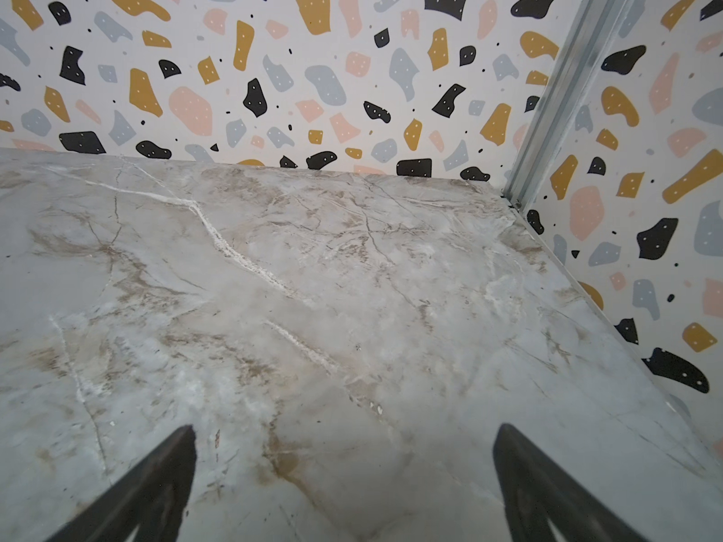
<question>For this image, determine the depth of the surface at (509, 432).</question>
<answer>9.0 centimeters.</answer>
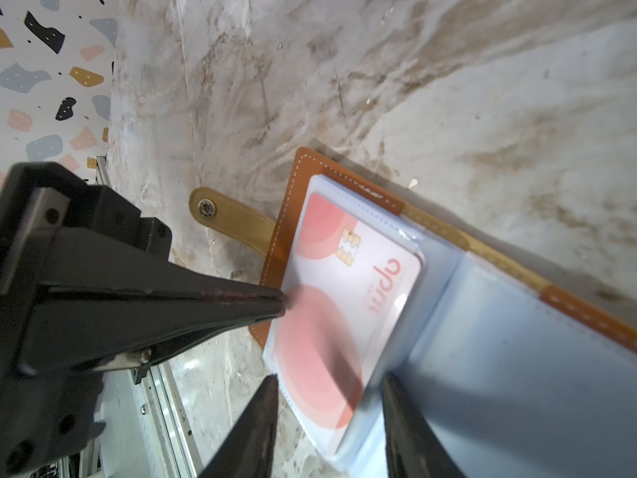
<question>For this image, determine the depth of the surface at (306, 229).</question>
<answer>11.2 centimeters.</answer>
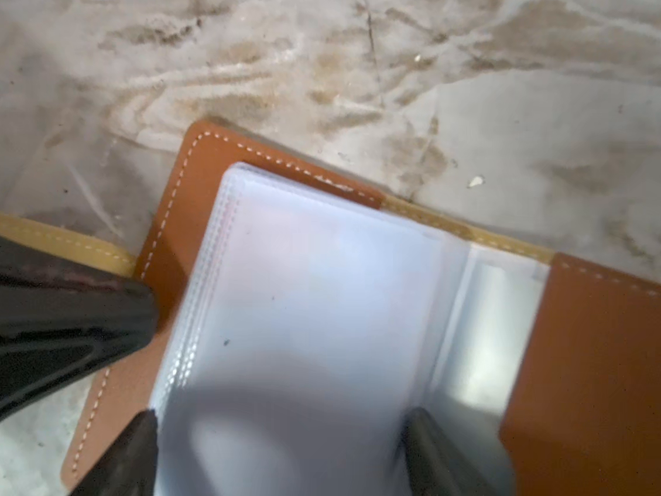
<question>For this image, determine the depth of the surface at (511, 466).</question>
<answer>10.4 centimeters.</answer>
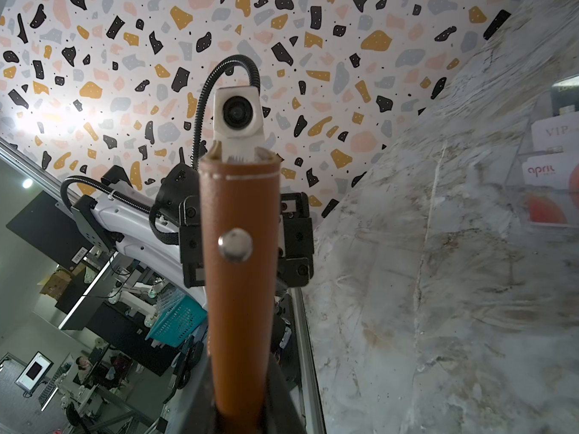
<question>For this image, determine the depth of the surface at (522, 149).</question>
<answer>32.2 centimeters.</answer>
